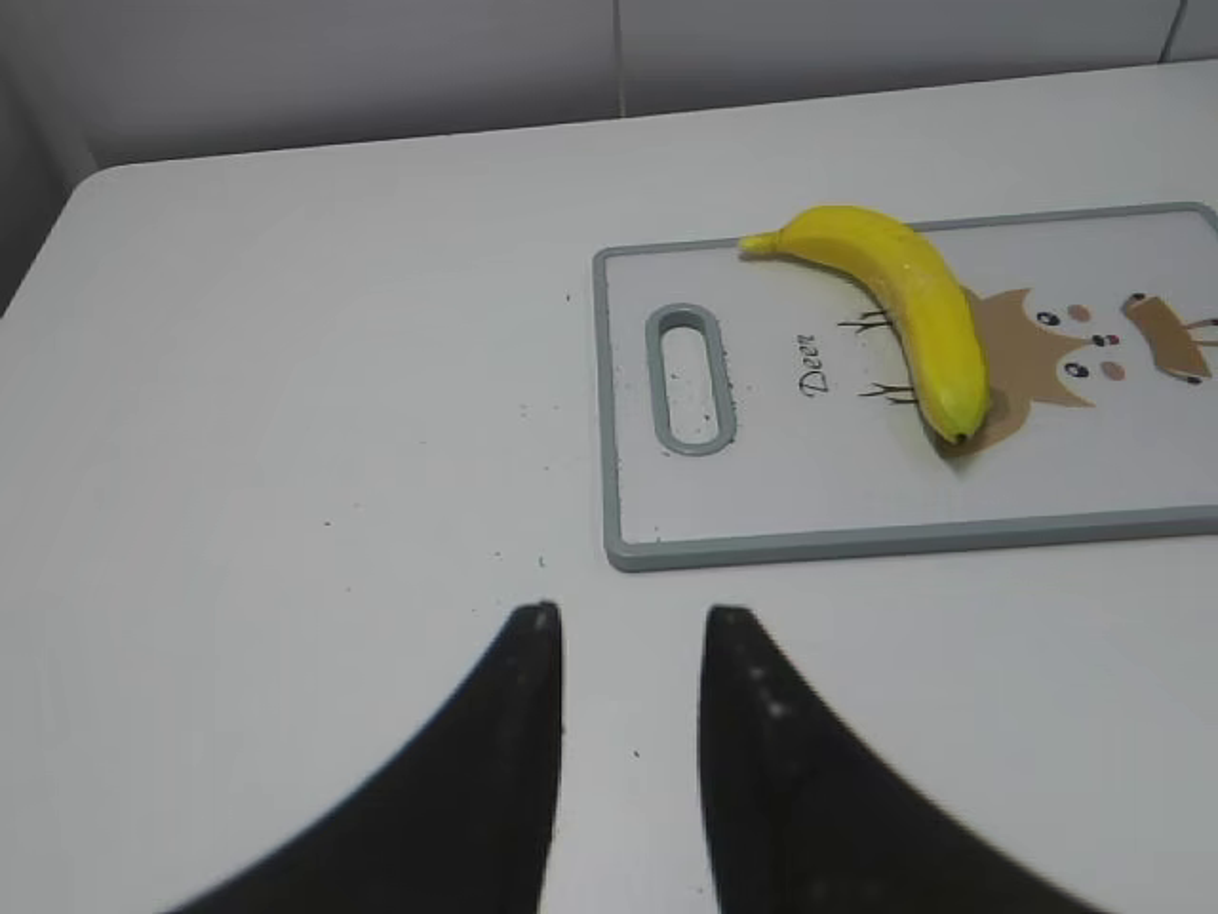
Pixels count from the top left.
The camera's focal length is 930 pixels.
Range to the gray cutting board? 45.9 cm
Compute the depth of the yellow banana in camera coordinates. 45.8 cm
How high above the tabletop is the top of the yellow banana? 3.9 cm
